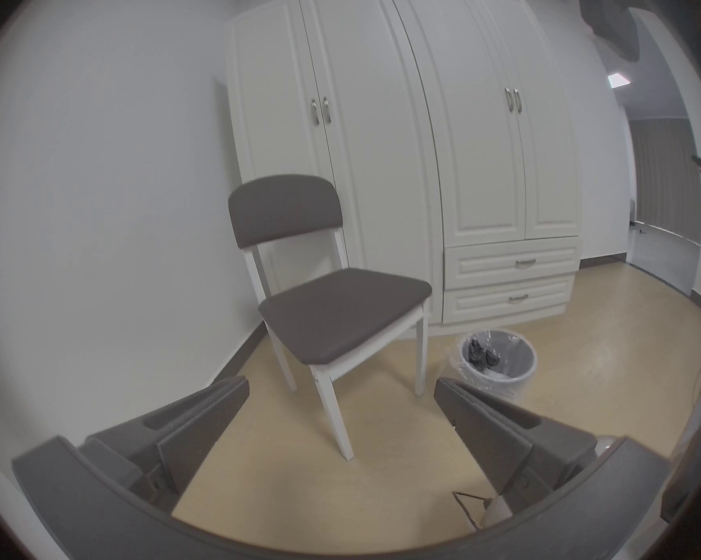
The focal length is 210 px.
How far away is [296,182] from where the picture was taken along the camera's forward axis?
627mm

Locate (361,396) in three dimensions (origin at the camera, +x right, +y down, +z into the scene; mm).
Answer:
(45, 438, 710)

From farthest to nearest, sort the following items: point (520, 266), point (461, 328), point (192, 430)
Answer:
point (461, 328) > point (520, 266) > point (192, 430)

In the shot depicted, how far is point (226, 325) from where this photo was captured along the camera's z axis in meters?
0.892

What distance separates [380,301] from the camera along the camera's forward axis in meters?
0.475

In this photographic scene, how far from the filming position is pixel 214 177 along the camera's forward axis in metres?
0.843

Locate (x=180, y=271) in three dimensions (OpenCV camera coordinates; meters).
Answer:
(-0.663, -0.035, 0.655)

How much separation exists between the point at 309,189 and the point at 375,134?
0.331 meters

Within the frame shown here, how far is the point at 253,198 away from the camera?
54.6cm

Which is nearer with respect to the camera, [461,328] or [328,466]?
[328,466]

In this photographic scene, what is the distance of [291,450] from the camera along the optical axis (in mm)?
520

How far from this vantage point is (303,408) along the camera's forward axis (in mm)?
679

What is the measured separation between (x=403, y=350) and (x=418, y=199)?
0.662m

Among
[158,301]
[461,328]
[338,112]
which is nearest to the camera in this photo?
[158,301]

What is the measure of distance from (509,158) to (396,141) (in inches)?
18.76

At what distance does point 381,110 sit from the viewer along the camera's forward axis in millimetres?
630

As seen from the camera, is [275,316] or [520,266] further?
[520,266]

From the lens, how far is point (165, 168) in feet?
1.818

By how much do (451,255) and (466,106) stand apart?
0.606 m

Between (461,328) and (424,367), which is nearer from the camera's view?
(424,367)

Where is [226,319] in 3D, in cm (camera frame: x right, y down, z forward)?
(-60.1, 19.3, 89.6)

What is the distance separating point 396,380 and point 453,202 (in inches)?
28.96

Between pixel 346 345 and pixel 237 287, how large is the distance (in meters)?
0.880
